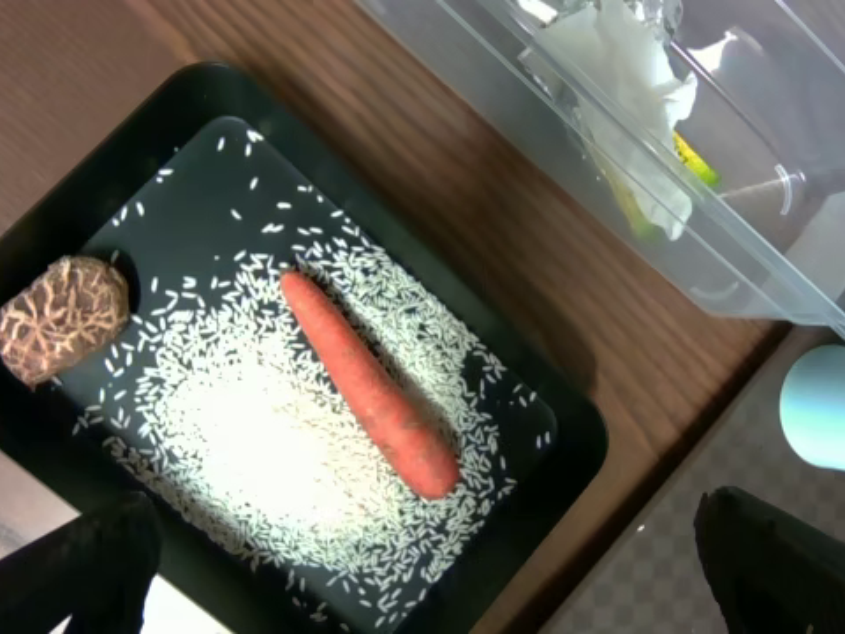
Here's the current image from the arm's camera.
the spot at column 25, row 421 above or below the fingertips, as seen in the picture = above
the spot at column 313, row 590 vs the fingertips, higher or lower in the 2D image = lower
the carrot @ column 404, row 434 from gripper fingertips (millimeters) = 183
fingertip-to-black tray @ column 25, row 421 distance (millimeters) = 254
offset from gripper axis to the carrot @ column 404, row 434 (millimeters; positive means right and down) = (-11, 100)
